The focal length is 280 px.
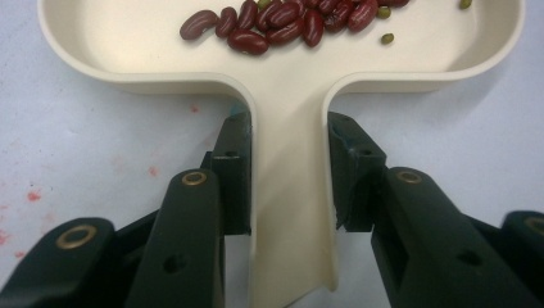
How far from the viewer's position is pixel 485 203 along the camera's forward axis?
0.361 ft

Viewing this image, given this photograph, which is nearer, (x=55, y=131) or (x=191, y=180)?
(x=191, y=180)

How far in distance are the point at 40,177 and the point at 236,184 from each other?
91 mm

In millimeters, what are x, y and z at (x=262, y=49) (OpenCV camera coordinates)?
(-4, -40, 105)

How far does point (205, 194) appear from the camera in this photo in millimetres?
61

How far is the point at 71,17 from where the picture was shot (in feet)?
0.341

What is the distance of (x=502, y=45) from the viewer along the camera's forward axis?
9.6 centimetres

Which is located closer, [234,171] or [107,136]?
[234,171]

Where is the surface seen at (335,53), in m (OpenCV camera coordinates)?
(0.025, -0.040, 0.109)

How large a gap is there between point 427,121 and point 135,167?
120 mm

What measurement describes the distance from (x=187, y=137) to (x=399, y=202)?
8.2 cm

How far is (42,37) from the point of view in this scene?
0.118 m

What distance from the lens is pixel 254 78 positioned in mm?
107

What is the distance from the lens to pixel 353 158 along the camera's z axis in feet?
0.234

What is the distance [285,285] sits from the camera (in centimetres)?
9.3

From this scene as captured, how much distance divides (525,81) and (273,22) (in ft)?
0.360
